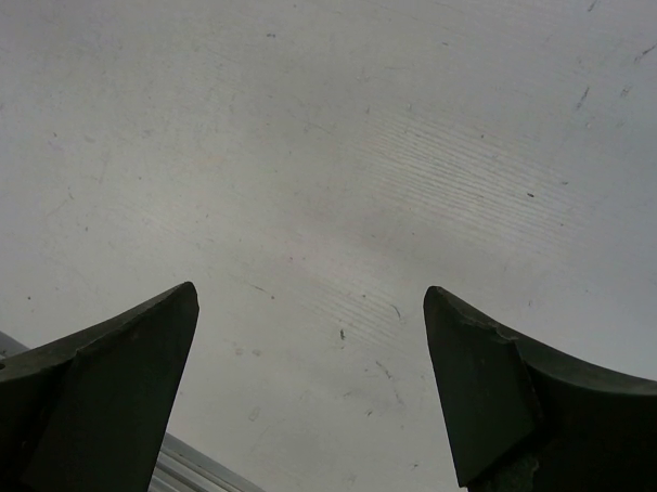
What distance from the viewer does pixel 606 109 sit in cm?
27.2

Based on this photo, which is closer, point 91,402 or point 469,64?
point 91,402

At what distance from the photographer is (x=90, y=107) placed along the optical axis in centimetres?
36.5

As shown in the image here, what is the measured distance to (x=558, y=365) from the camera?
0.259 feet

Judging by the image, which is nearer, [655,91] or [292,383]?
[655,91]

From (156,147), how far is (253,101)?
93 millimetres

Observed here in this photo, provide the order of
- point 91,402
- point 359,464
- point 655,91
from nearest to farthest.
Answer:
point 91,402
point 655,91
point 359,464

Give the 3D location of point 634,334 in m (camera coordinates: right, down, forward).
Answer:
(0.202, 0.058, 0.275)

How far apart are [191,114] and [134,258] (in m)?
0.13

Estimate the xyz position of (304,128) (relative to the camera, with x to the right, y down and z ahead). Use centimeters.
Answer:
(-1.9, -8.9, 32.1)

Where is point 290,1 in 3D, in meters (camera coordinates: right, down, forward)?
(-0.029, -0.185, 0.317)

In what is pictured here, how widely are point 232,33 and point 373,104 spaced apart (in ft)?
0.42

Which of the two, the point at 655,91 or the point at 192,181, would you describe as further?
the point at 192,181

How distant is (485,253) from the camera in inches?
11.62

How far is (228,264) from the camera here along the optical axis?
34.3 centimetres

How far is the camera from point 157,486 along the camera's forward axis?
0.37m

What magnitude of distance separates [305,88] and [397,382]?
9.11 inches

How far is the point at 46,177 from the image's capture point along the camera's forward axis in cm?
38.1

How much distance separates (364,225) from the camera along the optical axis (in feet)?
1.03

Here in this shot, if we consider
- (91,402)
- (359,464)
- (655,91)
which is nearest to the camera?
(91,402)

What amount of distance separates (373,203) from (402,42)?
0.380ft

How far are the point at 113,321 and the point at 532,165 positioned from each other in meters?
0.27

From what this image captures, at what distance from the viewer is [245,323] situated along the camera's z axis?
34.2 centimetres
